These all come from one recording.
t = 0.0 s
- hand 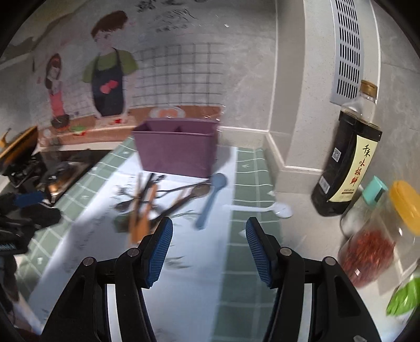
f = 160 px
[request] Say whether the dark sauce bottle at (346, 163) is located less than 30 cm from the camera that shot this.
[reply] yes
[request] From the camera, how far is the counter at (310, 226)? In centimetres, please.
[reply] 24.8 cm
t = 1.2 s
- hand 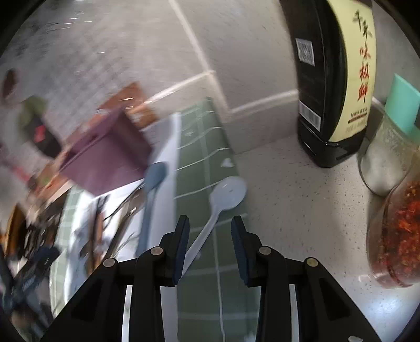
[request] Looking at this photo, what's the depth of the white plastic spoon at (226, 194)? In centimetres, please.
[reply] 17.3 cm
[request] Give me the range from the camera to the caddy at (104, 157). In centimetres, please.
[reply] 20.6 cm
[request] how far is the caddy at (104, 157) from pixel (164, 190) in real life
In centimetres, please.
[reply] 10.6 cm
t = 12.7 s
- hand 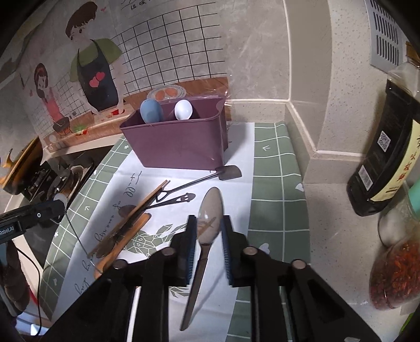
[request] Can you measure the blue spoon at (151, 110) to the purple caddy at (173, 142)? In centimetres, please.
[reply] 6.5 cm
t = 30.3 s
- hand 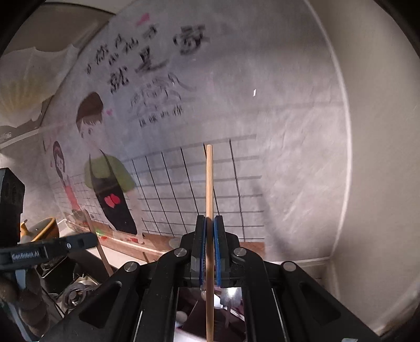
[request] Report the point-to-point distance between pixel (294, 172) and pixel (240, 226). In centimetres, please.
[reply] 13.4 cm
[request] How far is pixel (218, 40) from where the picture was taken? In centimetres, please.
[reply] 17.1 cm
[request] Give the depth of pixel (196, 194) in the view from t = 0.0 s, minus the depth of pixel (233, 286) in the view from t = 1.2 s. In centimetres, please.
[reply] 19.7 cm
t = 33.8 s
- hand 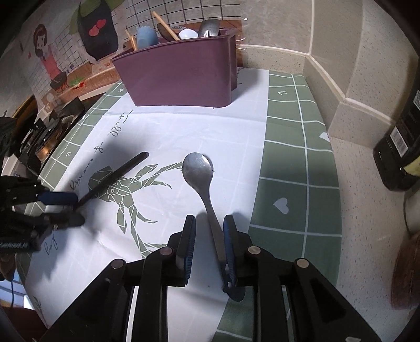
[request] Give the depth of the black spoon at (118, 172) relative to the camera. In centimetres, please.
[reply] 17.4 cm
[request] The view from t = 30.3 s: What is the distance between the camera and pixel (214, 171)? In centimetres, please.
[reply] 25.5 cm
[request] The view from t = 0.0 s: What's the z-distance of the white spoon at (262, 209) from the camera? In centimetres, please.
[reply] 27.9 cm
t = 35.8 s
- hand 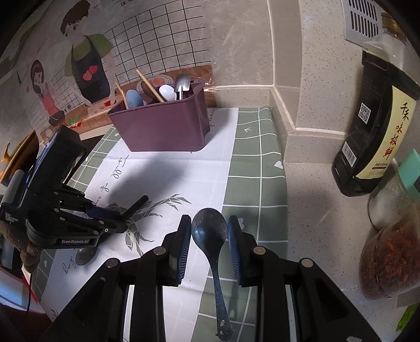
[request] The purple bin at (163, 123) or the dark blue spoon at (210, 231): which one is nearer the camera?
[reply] the dark blue spoon
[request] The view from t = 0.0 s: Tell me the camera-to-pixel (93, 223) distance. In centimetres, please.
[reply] 24.1 cm
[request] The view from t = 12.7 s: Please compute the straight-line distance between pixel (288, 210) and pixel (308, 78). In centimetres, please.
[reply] 21.8 cm
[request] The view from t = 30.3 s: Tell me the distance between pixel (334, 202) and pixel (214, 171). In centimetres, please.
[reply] 20.7 cm
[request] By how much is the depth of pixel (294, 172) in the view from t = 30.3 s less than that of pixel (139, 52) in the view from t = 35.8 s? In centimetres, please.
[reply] 8.2 cm
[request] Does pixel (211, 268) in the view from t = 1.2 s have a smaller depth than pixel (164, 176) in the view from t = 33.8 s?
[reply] yes
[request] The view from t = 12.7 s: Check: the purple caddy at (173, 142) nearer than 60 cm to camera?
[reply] yes
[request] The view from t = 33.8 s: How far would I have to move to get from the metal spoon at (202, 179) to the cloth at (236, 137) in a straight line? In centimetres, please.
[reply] 6.5 cm
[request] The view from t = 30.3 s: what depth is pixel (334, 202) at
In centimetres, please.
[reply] 20.4 cm
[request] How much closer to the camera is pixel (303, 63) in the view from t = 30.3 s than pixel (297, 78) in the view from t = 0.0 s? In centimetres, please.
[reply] 7.2 cm
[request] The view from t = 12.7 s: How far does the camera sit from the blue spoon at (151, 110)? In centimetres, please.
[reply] 21.4 cm
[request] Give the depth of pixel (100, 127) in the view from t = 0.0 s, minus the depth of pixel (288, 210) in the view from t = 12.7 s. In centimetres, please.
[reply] 31.0 cm
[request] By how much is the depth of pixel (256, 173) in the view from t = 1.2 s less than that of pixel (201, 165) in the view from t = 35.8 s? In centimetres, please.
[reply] 8.2 cm
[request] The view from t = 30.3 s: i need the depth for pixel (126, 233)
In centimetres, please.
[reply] 43.0 cm
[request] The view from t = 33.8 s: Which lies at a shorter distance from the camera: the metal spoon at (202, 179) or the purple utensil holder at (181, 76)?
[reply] the metal spoon
